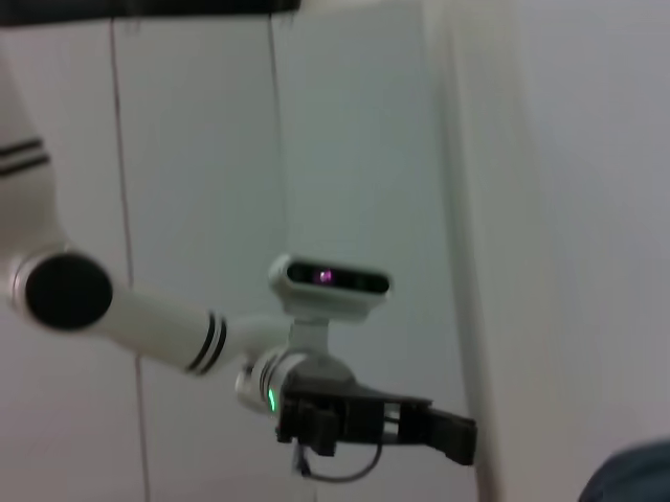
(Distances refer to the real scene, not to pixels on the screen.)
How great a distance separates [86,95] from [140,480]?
3.116 ft

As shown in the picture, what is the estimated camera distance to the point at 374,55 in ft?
5.224

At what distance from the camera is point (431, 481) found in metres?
1.573

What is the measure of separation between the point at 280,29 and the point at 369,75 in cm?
25.5

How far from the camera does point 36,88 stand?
5.180 ft

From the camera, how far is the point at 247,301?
1590 mm

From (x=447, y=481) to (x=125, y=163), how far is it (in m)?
1.120

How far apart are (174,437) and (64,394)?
0.920 feet

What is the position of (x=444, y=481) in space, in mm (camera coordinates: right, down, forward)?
(252, 565, 1574)

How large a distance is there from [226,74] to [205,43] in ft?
0.315

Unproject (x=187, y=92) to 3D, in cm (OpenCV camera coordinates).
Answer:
(-38.8, -40.4, 160.6)

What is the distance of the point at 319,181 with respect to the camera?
1.587 m

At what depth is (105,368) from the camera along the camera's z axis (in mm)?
1544

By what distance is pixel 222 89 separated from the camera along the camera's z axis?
1.611 meters

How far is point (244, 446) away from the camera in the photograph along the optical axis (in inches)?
61.35

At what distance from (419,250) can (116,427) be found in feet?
2.785

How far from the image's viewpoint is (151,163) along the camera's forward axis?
158.7 cm

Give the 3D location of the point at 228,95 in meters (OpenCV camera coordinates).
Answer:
(-0.287, -0.398, 1.611)
